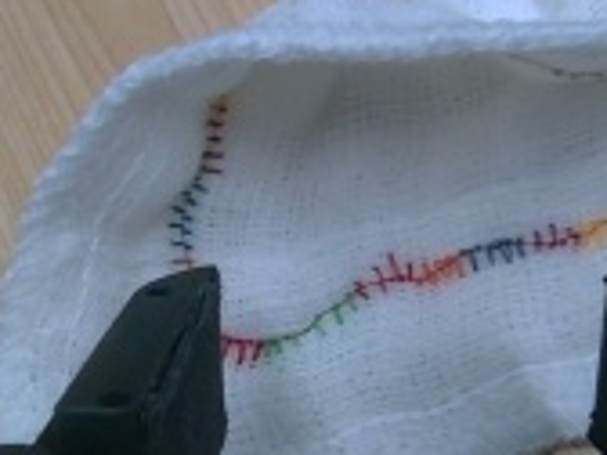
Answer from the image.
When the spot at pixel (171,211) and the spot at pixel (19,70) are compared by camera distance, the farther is the spot at pixel (19,70).
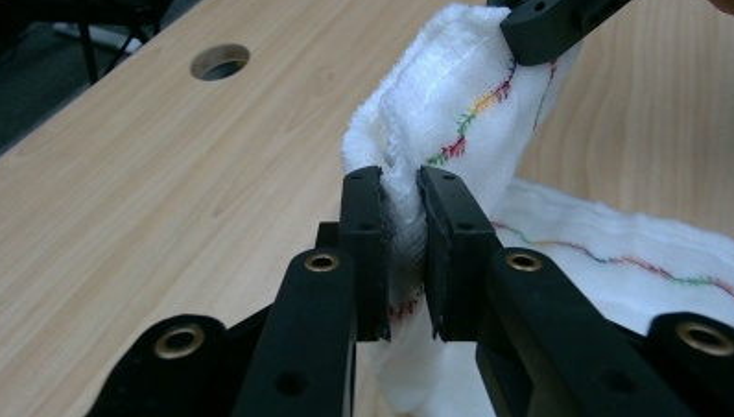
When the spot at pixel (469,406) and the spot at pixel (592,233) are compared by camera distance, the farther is the spot at pixel (592,233).
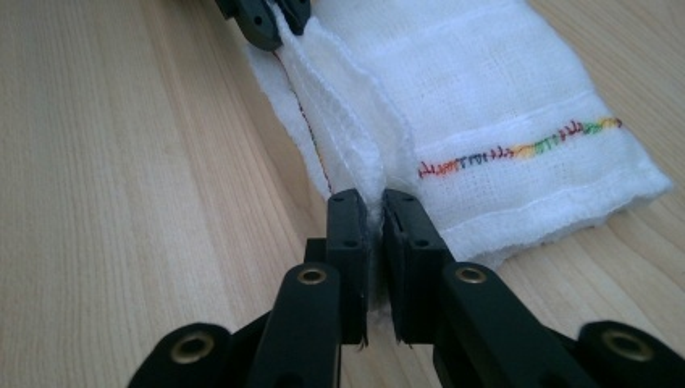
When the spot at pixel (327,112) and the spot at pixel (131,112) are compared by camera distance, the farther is the spot at pixel (131,112).
